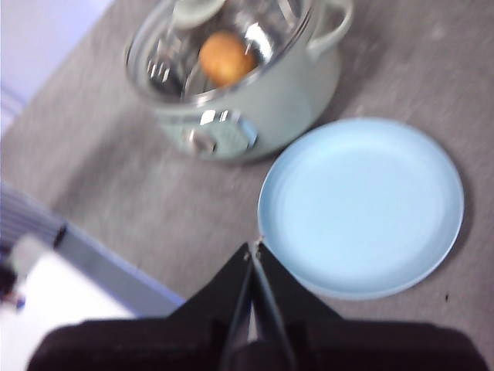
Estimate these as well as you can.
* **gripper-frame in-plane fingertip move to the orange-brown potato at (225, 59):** left: 3.2 cm, up: 6.0 cm
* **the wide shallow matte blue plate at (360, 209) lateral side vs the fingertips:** right
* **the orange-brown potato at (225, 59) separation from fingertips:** 33.2 cm
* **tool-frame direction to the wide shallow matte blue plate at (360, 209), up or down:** down
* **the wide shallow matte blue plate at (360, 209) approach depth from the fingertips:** 21.9 cm
